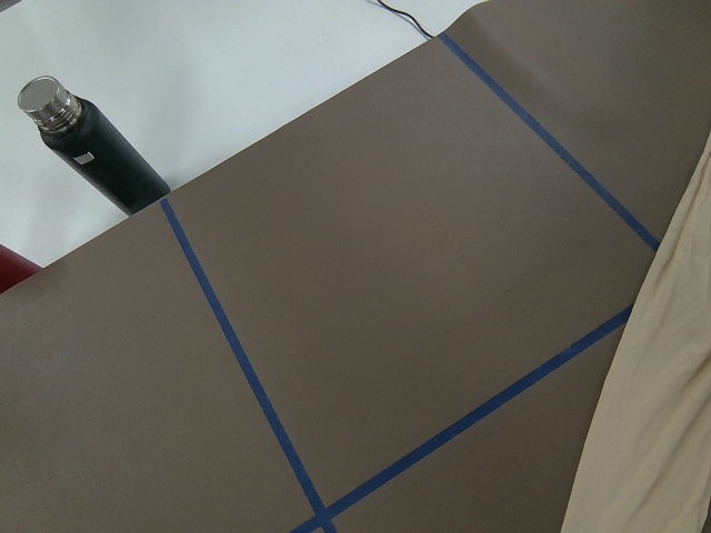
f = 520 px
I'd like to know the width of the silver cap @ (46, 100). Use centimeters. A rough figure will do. For the silver cap @ (46, 100), the width is 6 cm.
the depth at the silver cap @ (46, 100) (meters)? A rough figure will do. The z-distance from the camera to the silver cap @ (46, 100) is 0.55 m.
